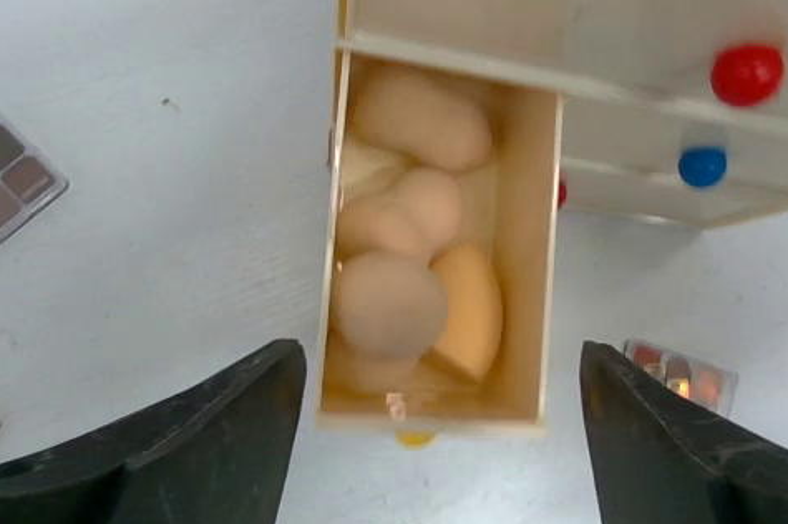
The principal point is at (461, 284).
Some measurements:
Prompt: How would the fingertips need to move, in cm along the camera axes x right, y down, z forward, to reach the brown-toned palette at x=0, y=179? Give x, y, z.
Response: [-21.9, -6.8, 16.4]

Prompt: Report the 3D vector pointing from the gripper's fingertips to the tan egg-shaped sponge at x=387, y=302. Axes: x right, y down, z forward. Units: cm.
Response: [-1.9, -1.1, 5.9]

